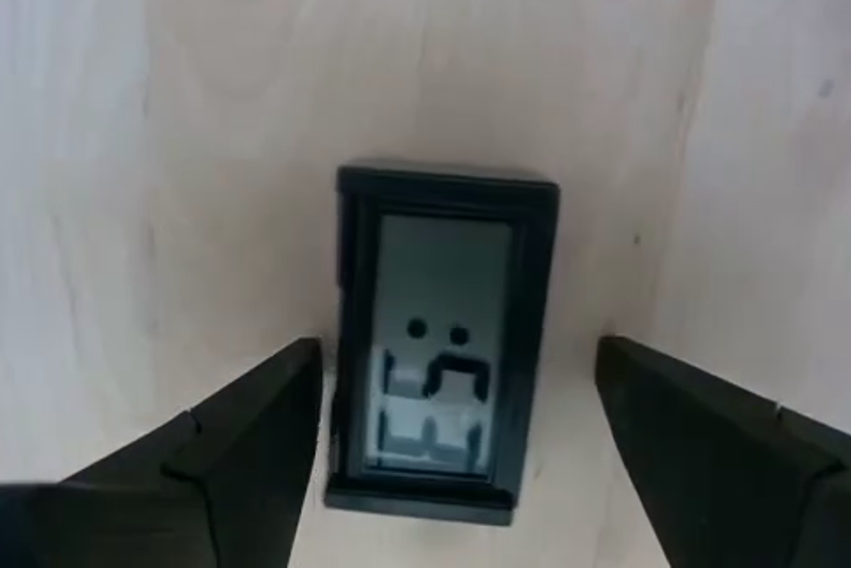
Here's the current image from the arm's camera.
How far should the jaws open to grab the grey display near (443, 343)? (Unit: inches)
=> roughly 1.3 inches
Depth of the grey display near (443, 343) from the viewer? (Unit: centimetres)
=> roughly 9.8 centimetres
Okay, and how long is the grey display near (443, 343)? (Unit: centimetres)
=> roughly 6.3 centimetres
